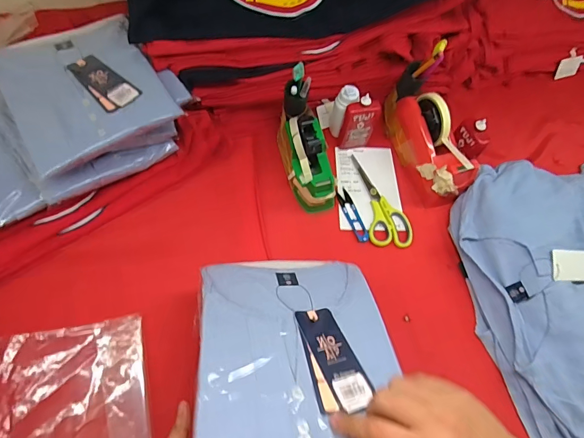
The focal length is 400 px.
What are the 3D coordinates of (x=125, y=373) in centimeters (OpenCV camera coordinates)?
(-22.8, 21.2, 54.2)

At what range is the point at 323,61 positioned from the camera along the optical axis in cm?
69.6

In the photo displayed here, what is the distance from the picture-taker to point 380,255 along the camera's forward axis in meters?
0.639

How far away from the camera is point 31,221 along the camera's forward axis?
59.5cm

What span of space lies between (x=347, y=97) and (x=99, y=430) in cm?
60.4

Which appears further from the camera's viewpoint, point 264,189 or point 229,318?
point 264,189

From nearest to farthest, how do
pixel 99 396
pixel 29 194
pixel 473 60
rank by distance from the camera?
pixel 99 396 < pixel 29 194 < pixel 473 60

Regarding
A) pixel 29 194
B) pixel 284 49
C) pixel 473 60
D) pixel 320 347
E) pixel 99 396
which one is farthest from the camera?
pixel 473 60

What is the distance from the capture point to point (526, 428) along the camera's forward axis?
21.39 inches

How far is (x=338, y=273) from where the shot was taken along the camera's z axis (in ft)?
1.725

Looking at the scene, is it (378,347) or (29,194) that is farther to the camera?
(29,194)

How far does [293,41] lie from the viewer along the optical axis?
0.671 m

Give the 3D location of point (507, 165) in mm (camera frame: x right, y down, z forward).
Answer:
(357, -88, 655)

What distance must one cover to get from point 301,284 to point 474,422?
0.785ft

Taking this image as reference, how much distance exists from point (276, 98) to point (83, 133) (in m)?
0.321

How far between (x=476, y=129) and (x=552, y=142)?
23.9 cm

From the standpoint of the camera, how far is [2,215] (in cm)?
57.1

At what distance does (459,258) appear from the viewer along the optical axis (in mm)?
632

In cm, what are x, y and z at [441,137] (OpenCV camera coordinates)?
(24.5, -13.3, 64.7)

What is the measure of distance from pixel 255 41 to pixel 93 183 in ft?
1.140

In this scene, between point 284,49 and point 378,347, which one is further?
point 284,49

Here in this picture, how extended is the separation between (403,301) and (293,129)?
32.2cm

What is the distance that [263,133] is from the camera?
0.723 meters
